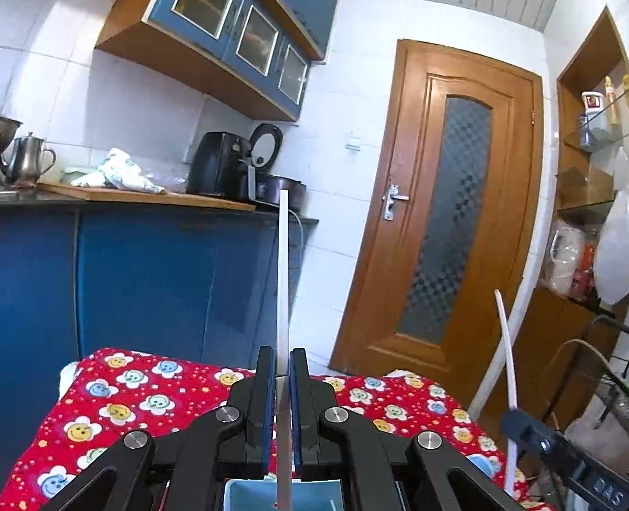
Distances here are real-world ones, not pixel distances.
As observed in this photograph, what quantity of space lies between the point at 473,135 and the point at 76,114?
1713 mm

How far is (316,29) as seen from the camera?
1.30 meters

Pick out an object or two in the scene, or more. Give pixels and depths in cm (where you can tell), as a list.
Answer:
- kettle (27, 158)
- wire rack (614, 383)
- air fryer (220, 166): 108.2 cm
- red flower-print cloth (123, 411): 24.0 cm
- wooden door (451, 219): 135.4 cm
- white chopstick (283, 286)

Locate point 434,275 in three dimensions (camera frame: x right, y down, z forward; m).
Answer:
(0.597, 0.093, 1.399)

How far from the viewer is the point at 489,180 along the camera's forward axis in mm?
1275

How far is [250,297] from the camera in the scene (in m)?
1.16

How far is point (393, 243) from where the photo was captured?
1.44 meters

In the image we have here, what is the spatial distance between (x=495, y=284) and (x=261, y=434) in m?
1.54

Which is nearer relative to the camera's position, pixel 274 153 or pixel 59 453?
pixel 59 453

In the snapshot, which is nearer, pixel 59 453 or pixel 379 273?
pixel 59 453

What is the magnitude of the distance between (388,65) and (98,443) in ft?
6.03

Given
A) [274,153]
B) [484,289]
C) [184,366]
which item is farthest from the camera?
[274,153]

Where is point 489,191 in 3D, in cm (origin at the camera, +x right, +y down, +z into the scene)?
(87.9, -33.3, 128.1)

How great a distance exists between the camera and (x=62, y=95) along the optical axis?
604 mm

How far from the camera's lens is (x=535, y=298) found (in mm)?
1095

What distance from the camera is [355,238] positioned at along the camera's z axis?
60.07 inches

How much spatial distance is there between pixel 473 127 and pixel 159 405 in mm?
1639

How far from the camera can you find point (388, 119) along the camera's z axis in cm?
140.4
